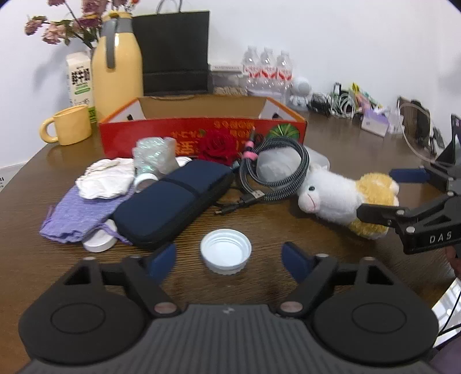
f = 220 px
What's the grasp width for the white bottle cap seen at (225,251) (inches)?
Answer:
about 1.6 inches
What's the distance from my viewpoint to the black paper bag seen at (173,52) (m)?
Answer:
about 0.524 metres
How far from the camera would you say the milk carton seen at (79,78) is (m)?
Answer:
about 0.440 metres
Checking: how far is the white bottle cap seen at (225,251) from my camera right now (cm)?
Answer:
about 17.1 centimetres
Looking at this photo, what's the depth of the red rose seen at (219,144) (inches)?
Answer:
about 11.4 inches
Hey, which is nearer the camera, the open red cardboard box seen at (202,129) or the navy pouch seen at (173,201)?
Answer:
the navy pouch
